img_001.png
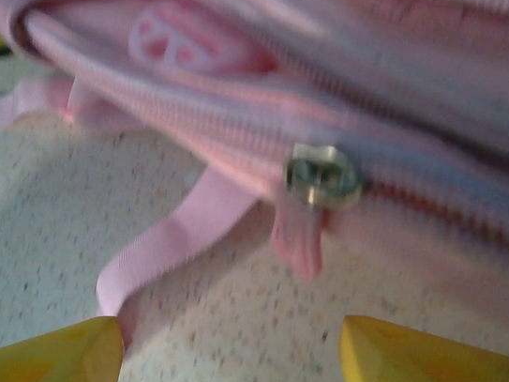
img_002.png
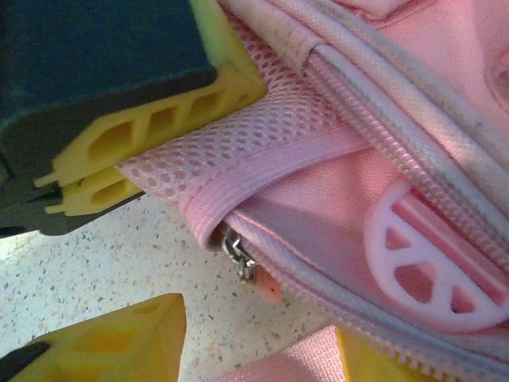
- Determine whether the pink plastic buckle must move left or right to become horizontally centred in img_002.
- Left
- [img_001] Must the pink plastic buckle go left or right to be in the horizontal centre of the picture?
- Right
